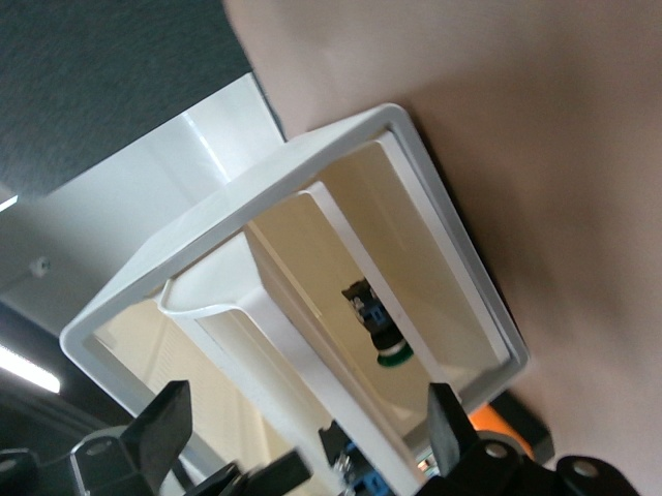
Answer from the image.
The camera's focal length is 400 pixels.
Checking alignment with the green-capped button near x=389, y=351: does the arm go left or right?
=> right
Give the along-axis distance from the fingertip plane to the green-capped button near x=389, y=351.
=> 185 mm
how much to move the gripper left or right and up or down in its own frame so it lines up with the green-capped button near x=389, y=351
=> right: 58 mm and down: 42 mm
